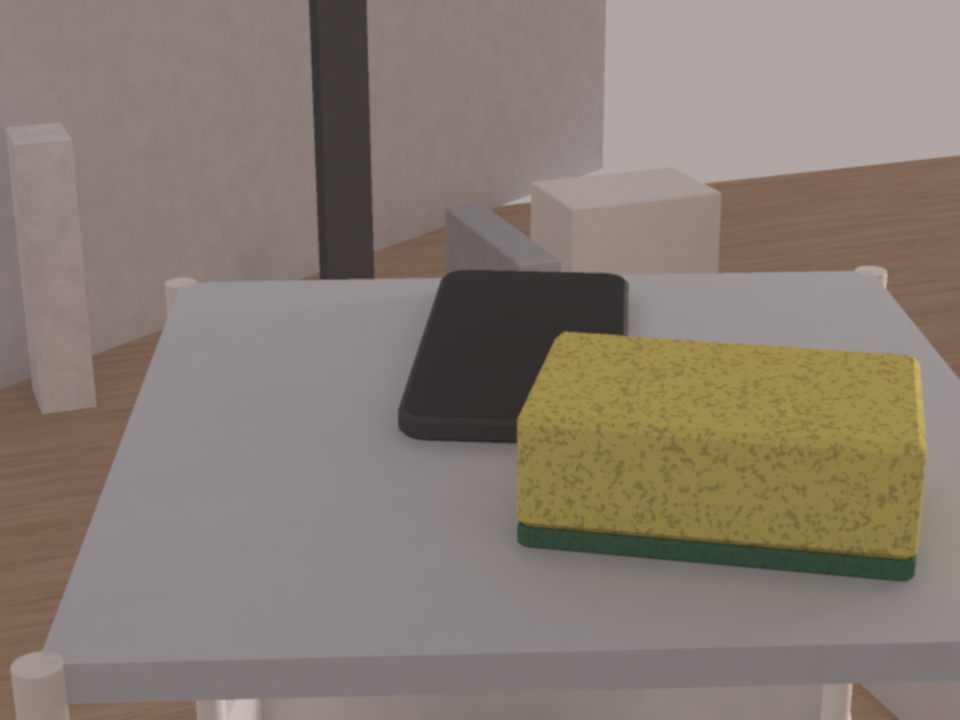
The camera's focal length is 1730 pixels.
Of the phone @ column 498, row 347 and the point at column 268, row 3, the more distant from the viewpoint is the point at column 268, row 3.
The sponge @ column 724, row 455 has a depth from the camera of 0.44 m.
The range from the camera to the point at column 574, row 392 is 0.47 m.
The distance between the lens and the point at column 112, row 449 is 4.03 m.
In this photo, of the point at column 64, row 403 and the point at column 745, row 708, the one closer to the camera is the point at column 745, row 708.
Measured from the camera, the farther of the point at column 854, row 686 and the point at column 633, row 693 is the point at column 854, row 686.
